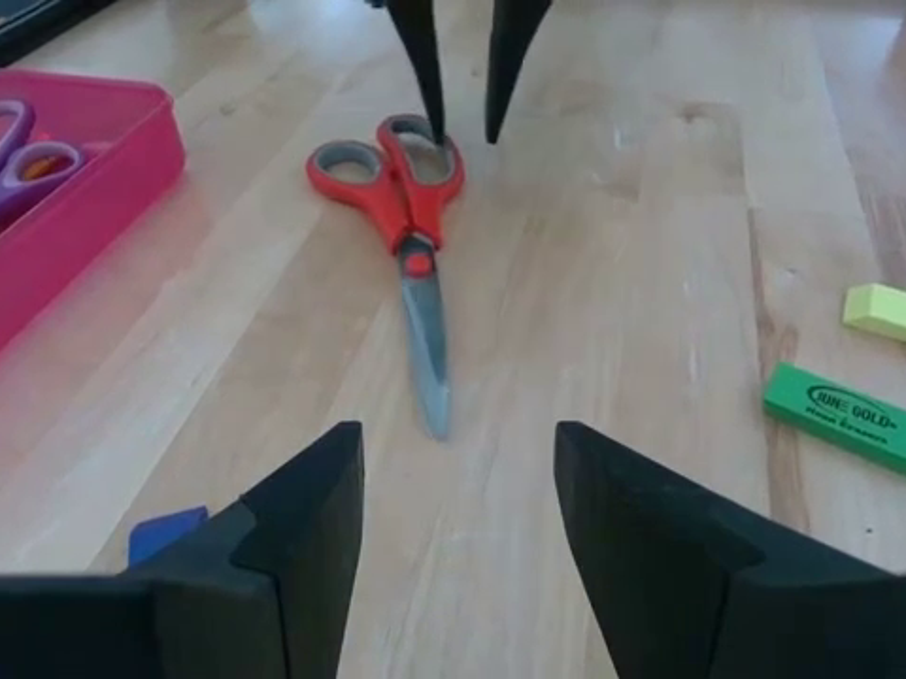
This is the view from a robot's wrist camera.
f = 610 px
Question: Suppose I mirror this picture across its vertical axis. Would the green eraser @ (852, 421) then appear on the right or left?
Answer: Left

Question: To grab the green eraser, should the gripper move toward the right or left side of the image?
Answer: Right

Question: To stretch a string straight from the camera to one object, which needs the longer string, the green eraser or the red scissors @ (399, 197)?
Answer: The red scissors

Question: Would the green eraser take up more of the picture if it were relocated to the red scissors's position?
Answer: No

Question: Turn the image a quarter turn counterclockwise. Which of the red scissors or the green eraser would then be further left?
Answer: The red scissors

